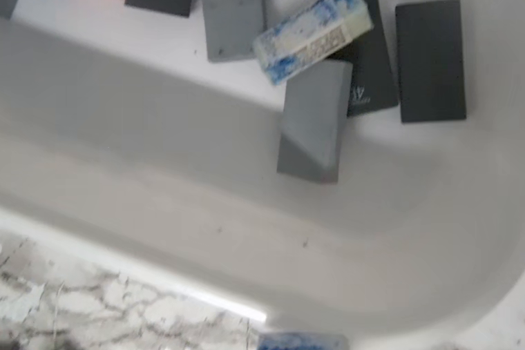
(1) A vertical line starts at the photo's centre and slides sideways. To cross the black rectangular eraser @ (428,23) before reaching a side edge, which way should it slide, left or right?
Solution: right
(2) If the camera pans steadily, which direction, right or left, makes the black rectangular eraser drop out of view soonest?
Solution: left
